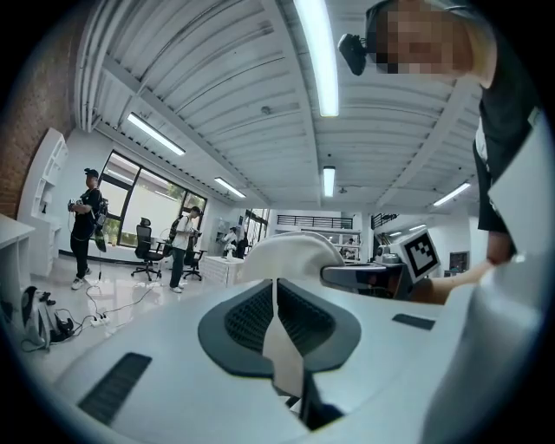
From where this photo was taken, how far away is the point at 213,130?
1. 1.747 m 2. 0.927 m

1

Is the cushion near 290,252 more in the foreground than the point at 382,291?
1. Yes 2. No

2

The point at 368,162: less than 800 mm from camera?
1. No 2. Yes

1

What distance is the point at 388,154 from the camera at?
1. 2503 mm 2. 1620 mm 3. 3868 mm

2

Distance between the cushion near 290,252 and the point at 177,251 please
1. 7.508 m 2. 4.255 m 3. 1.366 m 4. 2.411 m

4

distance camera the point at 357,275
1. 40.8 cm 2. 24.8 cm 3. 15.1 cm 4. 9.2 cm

3

